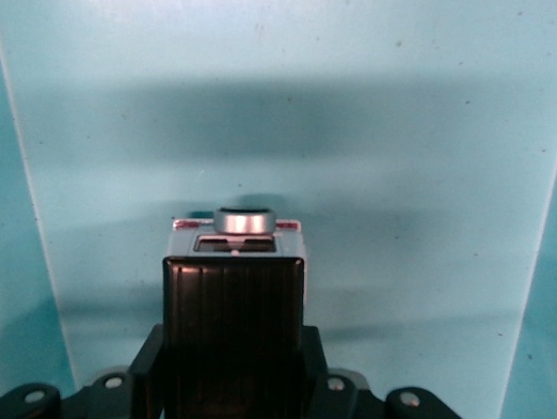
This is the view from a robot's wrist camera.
Q: I'm trying to tell which is farther from the camera, the white jeep toy @ (234,294) or the turquoise bin @ (295,102).
A: The turquoise bin is farther.
Q: So how far is pixel (325,201) from pixel (480,322) in millimetres?
A: roughly 100 mm
Q: depth check: pixel (447,332) vs pixel (48,232), which is farther
A: Pixel (447,332) sits farther back.
